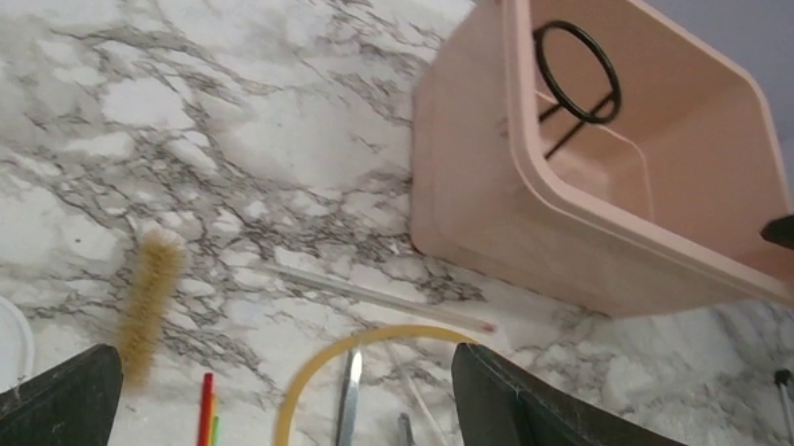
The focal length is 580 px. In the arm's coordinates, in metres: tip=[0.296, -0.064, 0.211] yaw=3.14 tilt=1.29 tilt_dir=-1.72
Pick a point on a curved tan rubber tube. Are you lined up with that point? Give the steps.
Curved tan rubber tube: at (401, 331)
Spot straight below the gripper: (135, 443)
Offset right in the image ≈ 0.173 m
Offset up in the image ≈ 0.084 m
Image right, in the arm's axes = (cos(yaw), sin(yaw)) = (cos(3.14), sin(3.14)) = (-1.000, 0.002)
Image up, in the arm's axes = (-sin(yaw), cos(yaw)) = (-0.002, -1.000)
Move = offset right × image right + offset up × image up = 0.173 × (-1.000, 0.002) + 0.084 × (-0.002, -1.000) = (-0.173, -0.084) m
Goal = tip + move = (0.296, -0.064) + (-0.173, -0.084) = (0.123, -0.148) m
Distance to move = √((-0.173)² + (-0.084)²) = 0.192 m
Lined up (within 0.02 m)? 0.192 ≥ 0.02, so no
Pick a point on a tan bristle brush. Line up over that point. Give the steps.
Tan bristle brush: at (160, 247)
Spot straight below the gripper: (135, 443)
Offset right in the image ≈ -0.001 m
Offset up in the image ≈ 0.110 m
Image right, in the arm's axes = (cos(yaw), sin(yaw)) = (cos(3.14), sin(3.14)) = (-1.000, 0.002)
Image up, in the arm's axes = (-sin(yaw), cos(yaw)) = (-0.002, -1.000)
Move = offset right × image right + offset up × image up = -0.001 × (-1.000, 0.002) + 0.110 × (-0.002, -1.000) = (0.001, -0.110) m
Goal = tip + move = (0.296, -0.064) + (0.001, -0.110) = (0.297, -0.174) m
Distance to move = √(0.001² + (-0.110)²) = 0.110 m
Lined up before moving (within 0.02 m)? 0.110 ≥ 0.02, so no
